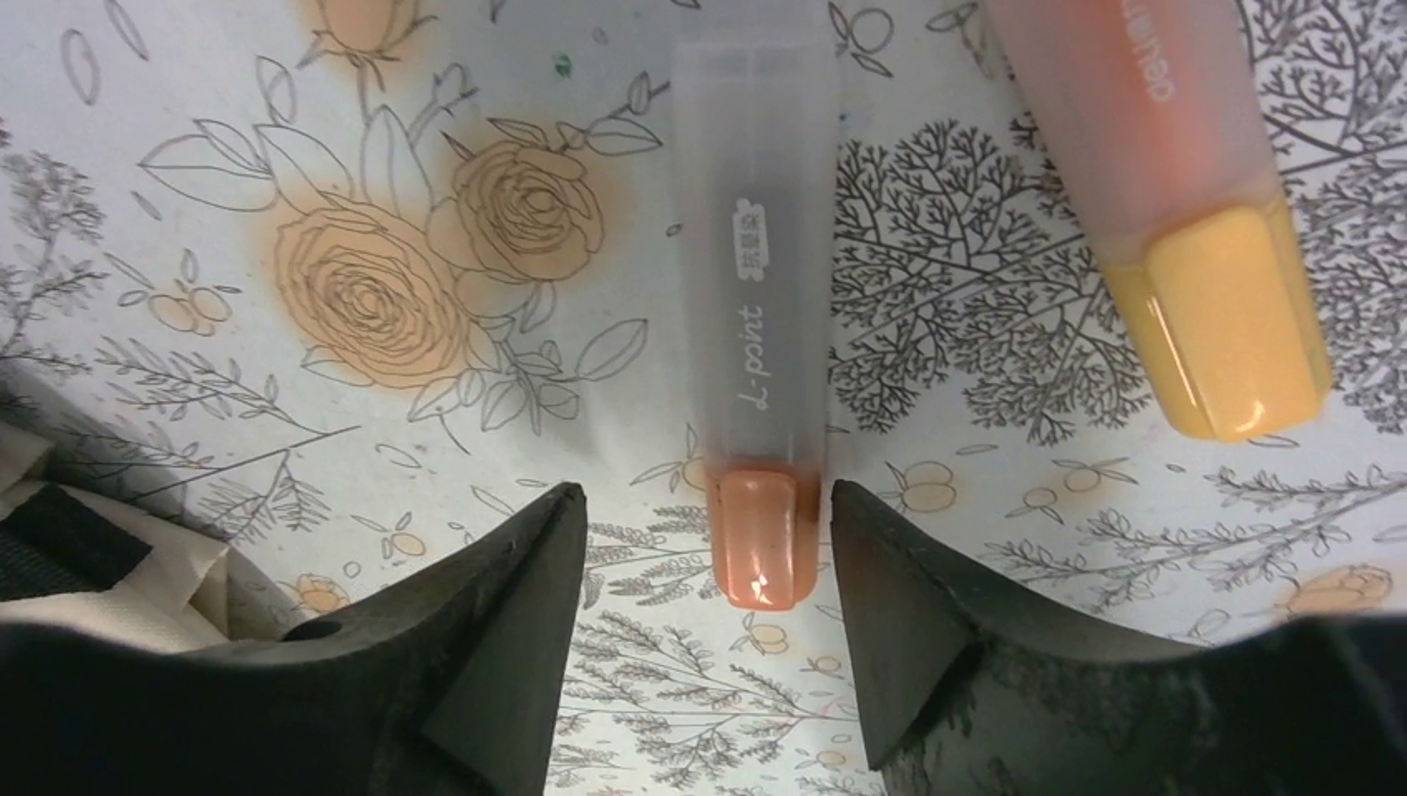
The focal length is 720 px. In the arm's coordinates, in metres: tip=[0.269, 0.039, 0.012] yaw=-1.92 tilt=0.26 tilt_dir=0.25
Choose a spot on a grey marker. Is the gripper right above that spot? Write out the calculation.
Grey marker: at (755, 332)
Where the gripper would land: (706, 494)
Offset right in the picture ≈ 0.009 m
Offset up in the picture ≈ 0.043 m
Picture right, in the arm's axes = (cos(yaw), sin(yaw)) = (cos(-1.92), sin(-1.92)) = (-0.342, -0.940)
Picture up, in the arm's axes = (-sin(yaw), cos(yaw)) = (0.940, -0.342)
Move = offset right × picture right + offset up × picture up = 0.009 × (-0.342, -0.940) + 0.043 × (0.940, -0.342) = (0.037, -0.023) m
Goal = tip + move = (0.269, 0.039) + (0.037, -0.023) = (0.306, 0.016) m
Distance to move = √(0.037² + (-0.023)²) = 0.044 m
Lined up (within 0.02 m)? 0.044 ≥ 0.02, so no
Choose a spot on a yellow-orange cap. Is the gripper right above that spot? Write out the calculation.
Yellow-orange cap: at (1203, 249)
Where the gripper would land: (706, 494)
Offset right in the picture ≈ 0.069 m
Offset up in the picture ≈ 0.064 m
Picture right, in the arm's axes = (cos(yaw), sin(yaw)) = (cos(-1.92), sin(-1.92)) = (-0.342, -0.940)
Picture up, in the arm's axes = (-sin(yaw), cos(yaw)) = (0.940, -0.342)
Move = offset right × picture right + offset up × picture up = 0.069 × (-0.342, -0.940) + 0.064 × (0.940, -0.342) = (0.037, -0.087) m
Goal = tip + move = (0.269, 0.039) + (0.037, -0.087) = (0.306, -0.048) m
Distance to move = √(0.037² + (-0.087)²) = 0.095 m
Lined up (within 0.02 m)? 0.095 ≥ 0.02, so no
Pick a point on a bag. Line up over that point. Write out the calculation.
Bag: at (100, 581)
Where the gripper would land: (706, 494)
Offset right in the picture ≈ -0.140 m
Offset up in the picture ≈ -0.028 m
Picture right, in the arm's axes = (cos(yaw), sin(yaw)) = (cos(-1.92), sin(-1.92)) = (-0.342, -0.940)
Picture up, in the arm's axes = (-sin(yaw), cos(yaw)) = (0.940, -0.342)
Move = offset right × picture right + offset up × picture up = -0.140 × (-0.342, -0.940) + (-0.028) × (0.940, -0.342) = (0.022, 0.141) m
Goal = tip + move = (0.269, 0.039) + (0.022, 0.141) = (0.291, 0.180) m
Distance to move = √(0.022² + 0.141²) = 0.143 m
Lined up already (within 0.02 m)? 0.143 ≥ 0.02, so no
